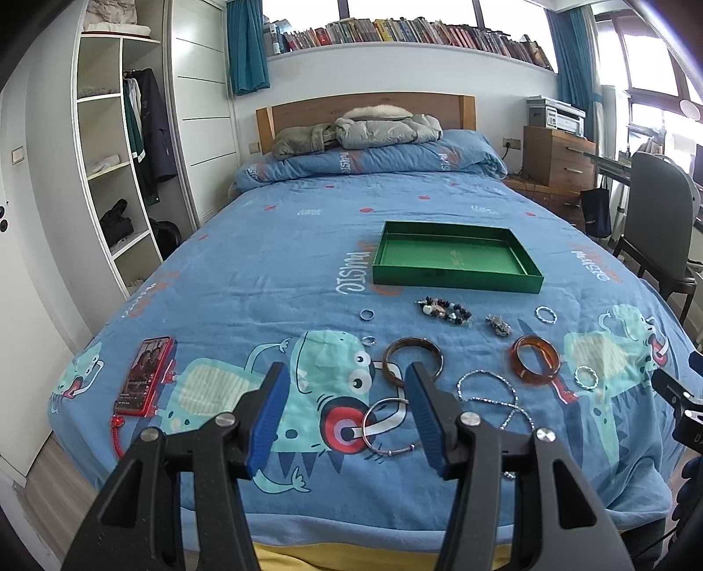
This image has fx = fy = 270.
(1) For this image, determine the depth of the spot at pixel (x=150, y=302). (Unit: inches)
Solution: 19.9 inches.
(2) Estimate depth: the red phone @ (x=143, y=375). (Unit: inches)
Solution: 13.0 inches.
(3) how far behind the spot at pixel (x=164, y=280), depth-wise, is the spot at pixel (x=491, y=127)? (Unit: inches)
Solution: 37.1 inches.
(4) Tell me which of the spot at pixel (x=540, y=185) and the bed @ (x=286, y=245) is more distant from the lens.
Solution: The spot at pixel (x=540, y=185).
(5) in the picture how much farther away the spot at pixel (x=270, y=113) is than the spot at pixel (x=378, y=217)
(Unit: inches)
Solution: 33.1 inches.
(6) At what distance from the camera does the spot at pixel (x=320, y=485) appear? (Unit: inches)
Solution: 8.3 inches.
